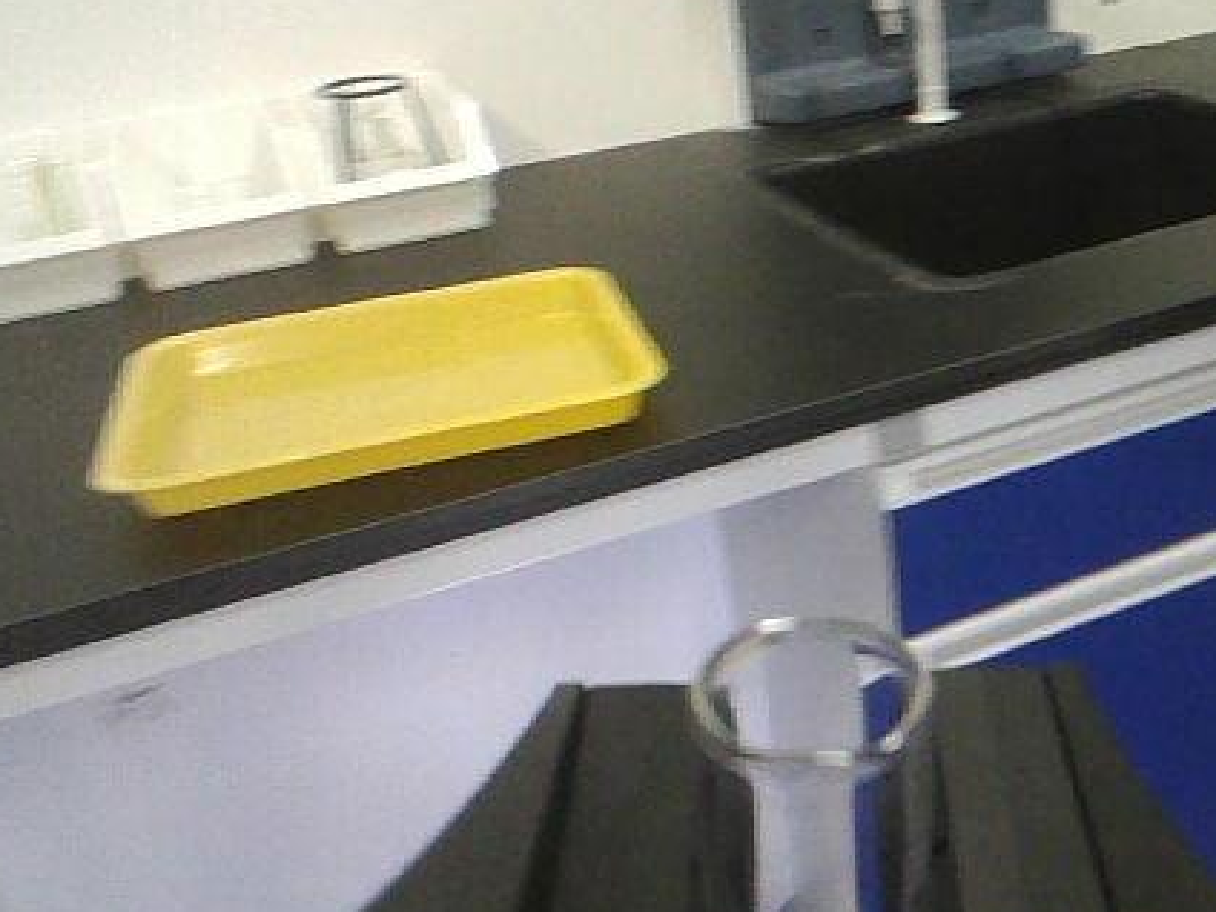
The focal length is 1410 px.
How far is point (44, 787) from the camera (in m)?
1.140
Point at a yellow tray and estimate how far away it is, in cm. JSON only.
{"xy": [230, 414], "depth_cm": 96.8}
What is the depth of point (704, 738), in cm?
10.5
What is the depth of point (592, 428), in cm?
88.4
